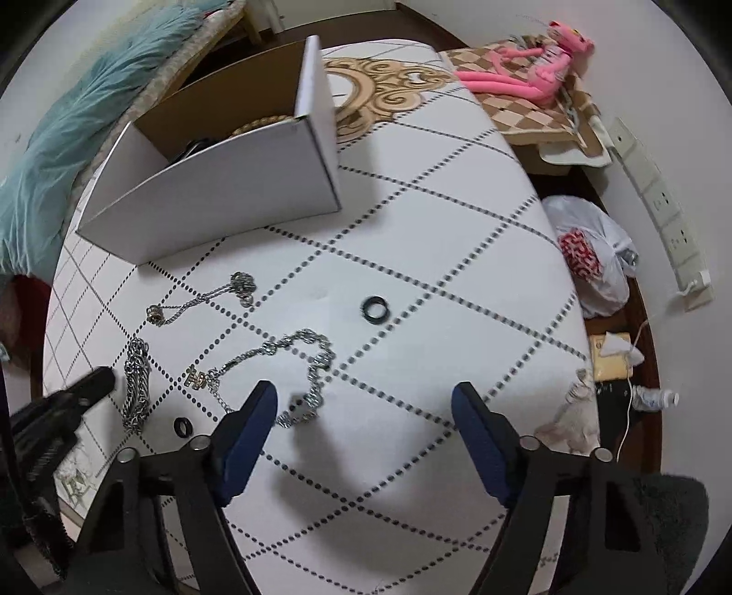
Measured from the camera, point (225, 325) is 14.9cm away.
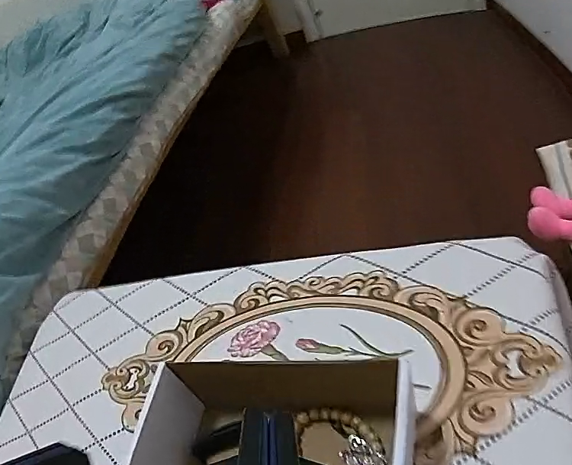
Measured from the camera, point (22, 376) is 47.6cm away.
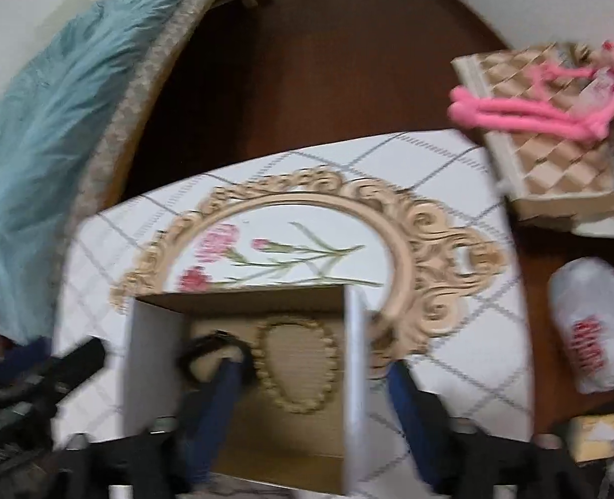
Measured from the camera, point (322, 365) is 22.0cm away.
